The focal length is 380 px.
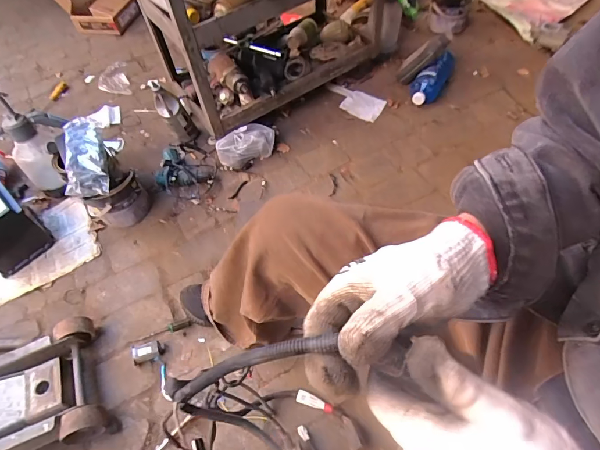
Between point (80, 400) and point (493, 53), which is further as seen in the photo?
point (493, 53)

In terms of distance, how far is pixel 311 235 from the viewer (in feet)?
1.622

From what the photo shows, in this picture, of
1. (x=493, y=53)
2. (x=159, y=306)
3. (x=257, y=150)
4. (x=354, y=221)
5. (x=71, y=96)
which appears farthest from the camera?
(x=493, y=53)

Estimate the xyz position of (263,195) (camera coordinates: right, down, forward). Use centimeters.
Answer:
(-11.3, -9.1, 113.6)

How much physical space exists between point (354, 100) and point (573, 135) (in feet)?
3.489

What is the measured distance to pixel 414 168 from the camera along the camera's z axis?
3.818 feet

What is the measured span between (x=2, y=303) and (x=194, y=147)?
0.677 metres

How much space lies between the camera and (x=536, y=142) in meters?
0.350

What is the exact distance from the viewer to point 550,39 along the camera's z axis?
148.1 cm

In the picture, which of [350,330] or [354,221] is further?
[354,221]

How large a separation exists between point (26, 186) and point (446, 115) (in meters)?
1.410

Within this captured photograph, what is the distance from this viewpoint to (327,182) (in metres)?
1.150

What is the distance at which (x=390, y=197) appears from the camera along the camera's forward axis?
1.104 m

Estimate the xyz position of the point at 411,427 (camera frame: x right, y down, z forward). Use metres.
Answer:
(0.068, 0.124, 0.238)

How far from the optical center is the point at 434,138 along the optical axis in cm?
124.1

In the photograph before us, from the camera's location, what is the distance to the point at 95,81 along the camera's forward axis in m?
1.408

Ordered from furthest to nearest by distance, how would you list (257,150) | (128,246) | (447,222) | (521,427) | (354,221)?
(257,150), (128,246), (354,221), (447,222), (521,427)

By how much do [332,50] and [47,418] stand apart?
4.204ft

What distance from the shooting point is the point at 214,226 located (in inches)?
42.27

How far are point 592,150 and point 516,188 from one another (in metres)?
0.075

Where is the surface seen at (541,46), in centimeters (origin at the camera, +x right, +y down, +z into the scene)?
(92.5, -68.6, 148.9)

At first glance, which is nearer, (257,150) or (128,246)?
(128,246)

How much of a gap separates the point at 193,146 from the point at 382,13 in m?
0.806
